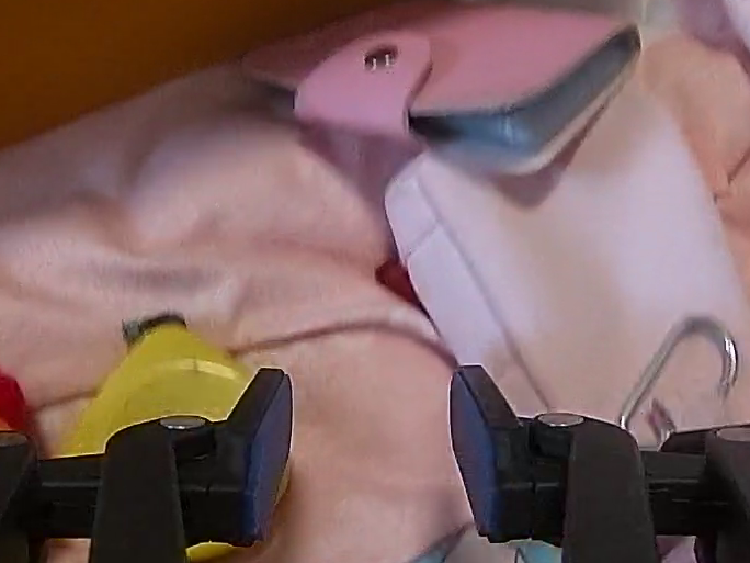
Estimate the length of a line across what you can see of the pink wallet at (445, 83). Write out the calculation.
Actual span ≈ 10.8 cm
Edge pixels: (243, 66), (610, 98)
Span in the image = √((610 − 243)² + (98 − 66)²) = 368 px
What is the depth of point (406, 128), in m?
0.208
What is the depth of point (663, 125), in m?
0.234
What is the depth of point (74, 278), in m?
0.200
